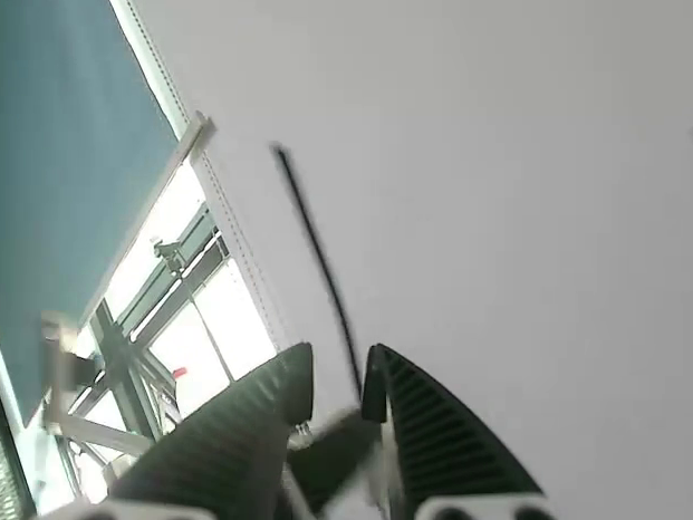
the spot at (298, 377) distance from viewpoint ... 11.7 centimeters
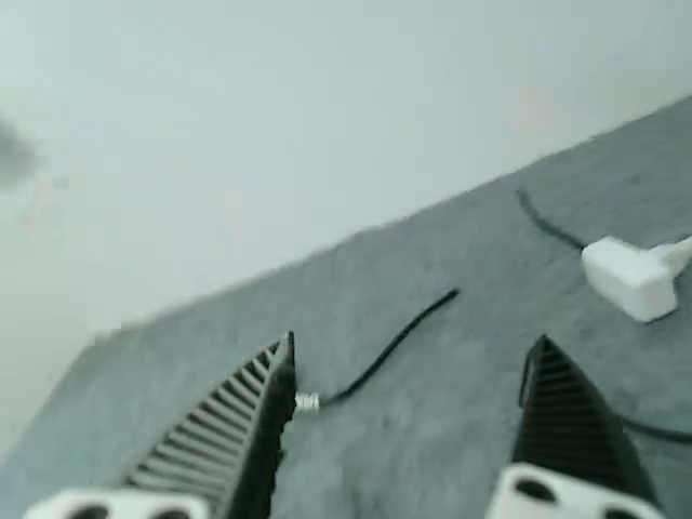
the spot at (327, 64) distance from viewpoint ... 39.8 centimeters
